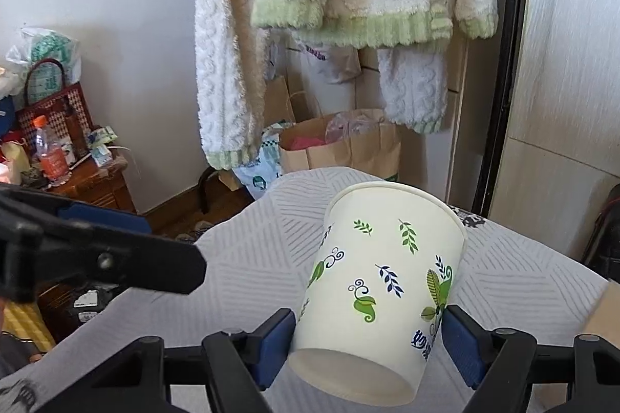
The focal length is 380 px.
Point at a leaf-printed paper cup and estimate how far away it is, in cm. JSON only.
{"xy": [380, 292], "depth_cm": 12.0}
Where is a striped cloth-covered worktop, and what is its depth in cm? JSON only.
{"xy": [526, 277], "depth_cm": 25.9}
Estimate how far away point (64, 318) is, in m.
0.723
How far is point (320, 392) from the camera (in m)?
0.196
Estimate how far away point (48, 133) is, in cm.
62.3
